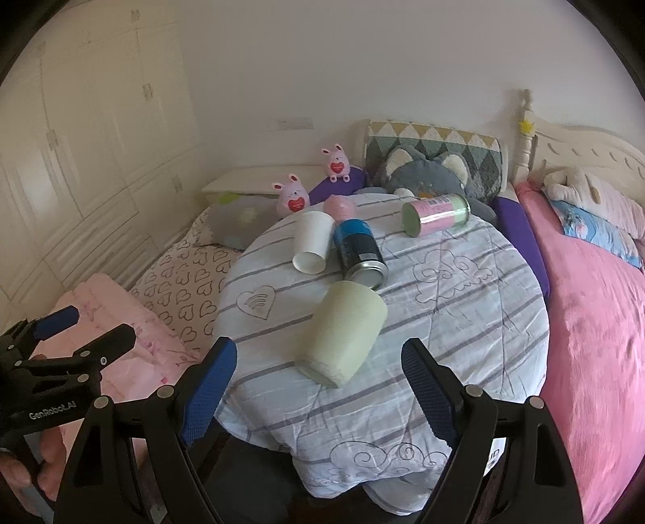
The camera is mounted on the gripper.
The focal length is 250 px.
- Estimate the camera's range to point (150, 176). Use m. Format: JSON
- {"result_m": 1.41}
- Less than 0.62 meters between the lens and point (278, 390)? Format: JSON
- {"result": true}
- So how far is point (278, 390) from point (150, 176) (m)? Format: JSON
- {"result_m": 1.86}
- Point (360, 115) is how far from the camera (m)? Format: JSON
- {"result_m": 1.12}
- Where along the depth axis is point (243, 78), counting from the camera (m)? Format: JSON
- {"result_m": 1.20}
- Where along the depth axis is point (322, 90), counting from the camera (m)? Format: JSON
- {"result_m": 1.10}
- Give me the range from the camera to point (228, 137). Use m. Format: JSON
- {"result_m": 1.59}
